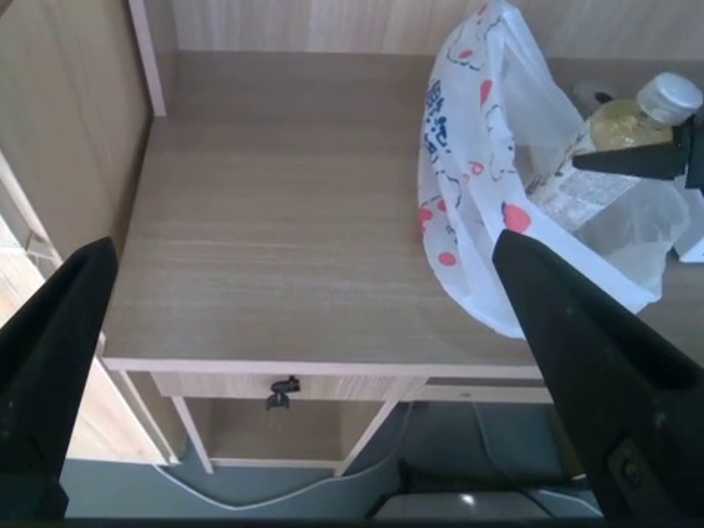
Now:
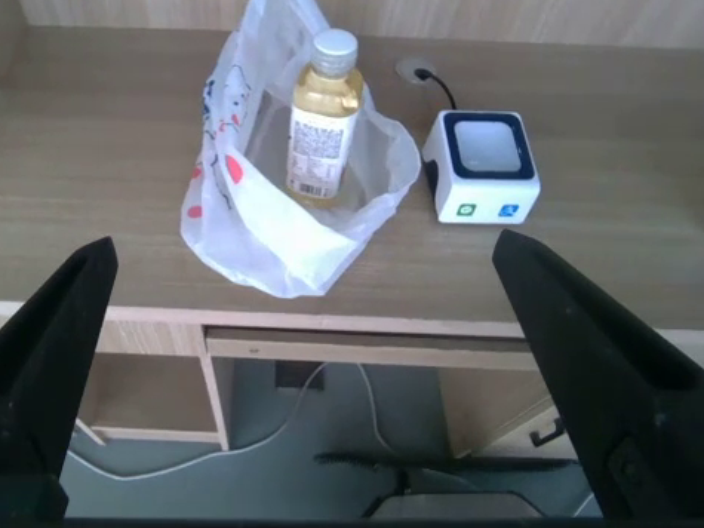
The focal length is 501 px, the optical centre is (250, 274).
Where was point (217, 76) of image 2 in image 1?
[451, 113]
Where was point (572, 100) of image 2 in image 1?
out of view
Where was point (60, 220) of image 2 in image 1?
[281, 267]
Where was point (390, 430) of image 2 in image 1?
[503, 453]
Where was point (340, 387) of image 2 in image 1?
[446, 408]
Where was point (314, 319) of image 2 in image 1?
hidden
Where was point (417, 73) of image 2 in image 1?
[596, 96]
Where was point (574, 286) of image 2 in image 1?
on the gripper
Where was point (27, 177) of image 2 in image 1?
[231, 218]
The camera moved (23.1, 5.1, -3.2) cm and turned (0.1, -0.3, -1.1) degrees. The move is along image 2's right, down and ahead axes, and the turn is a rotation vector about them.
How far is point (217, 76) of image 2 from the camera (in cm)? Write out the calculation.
In image 1: (451, 113)
Lens distortion: small
Corrected for the turn = (451, 113) rotated by (-0.1, 0.3, 1.1) degrees = (457, 118)
Disparity in x = 457 − 217 = 240 px
Pixels from centre = 457 − 250 = 207 px
Depth = (focal length × move right − pixels from centre × move ahead) / disparity = (501 × 23.1 − 207 × (-3.2)) / 240 = (11573.1 − (-662.4)) / 240 = 12235.5 / 240 = 51.0 cm
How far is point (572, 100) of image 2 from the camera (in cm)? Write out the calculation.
In image 1: out of view, so can't triangulate
Estimated depth ≈ 64.0 cm
